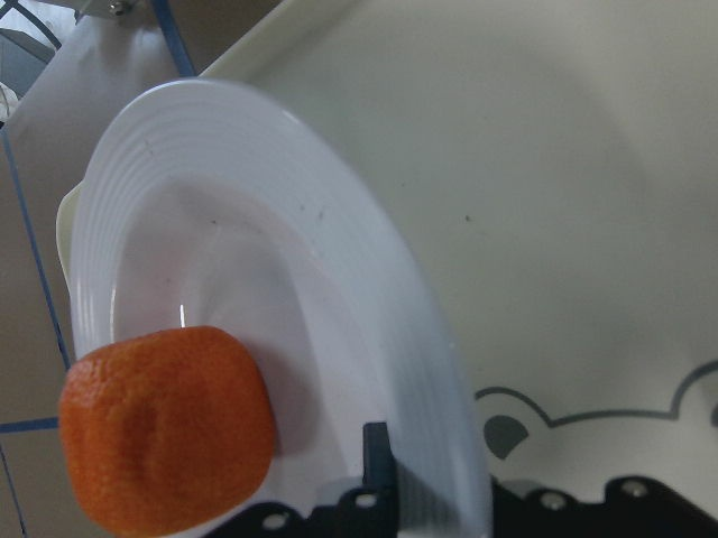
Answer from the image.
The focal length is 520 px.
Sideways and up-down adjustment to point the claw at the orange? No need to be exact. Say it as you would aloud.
Left by eight centimetres / up by zero centimetres.

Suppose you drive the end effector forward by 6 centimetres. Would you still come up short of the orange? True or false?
False.

